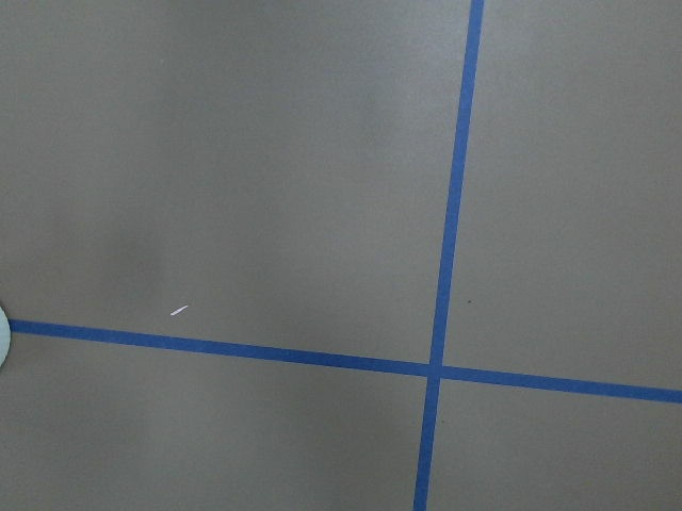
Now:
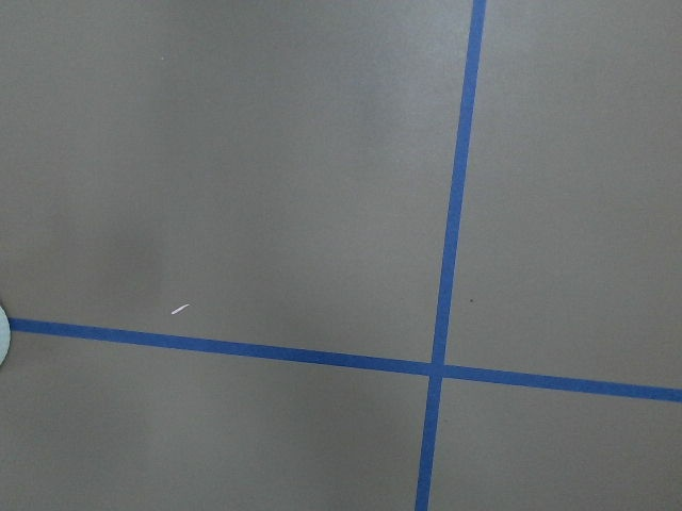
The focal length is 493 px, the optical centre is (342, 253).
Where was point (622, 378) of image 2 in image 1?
[620, 379]
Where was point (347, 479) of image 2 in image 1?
[346, 480]
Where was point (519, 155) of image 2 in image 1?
[517, 157]
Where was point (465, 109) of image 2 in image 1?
[463, 111]
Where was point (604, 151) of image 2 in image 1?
[602, 153]
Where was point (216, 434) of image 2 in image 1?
[216, 435]
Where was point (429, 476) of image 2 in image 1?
[428, 476]
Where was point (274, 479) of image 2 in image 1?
[273, 480]
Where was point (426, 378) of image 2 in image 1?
[424, 379]
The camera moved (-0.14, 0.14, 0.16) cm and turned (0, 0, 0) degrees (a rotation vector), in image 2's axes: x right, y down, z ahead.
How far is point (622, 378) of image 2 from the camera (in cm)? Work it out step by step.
Same point in image 1: (620, 379)
Lens distortion: small
Corrected for the turn = (620, 379) rotated by (0, 0, 0) degrees = (620, 379)
Disparity in x = 620 - 622 = -2 px, too small to triangulate
Depth by eye ≈ 38.2 cm
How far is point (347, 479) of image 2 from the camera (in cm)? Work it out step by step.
Same point in image 1: (346, 480)
Lens distortion: small
Corrected for the turn = (346, 480) rotated by (0, 0, 0) degrees = (346, 480)
Disparity in x = 346 - 347 = -1 px, too small to triangulate
Depth by eye ≈ 38.3 cm
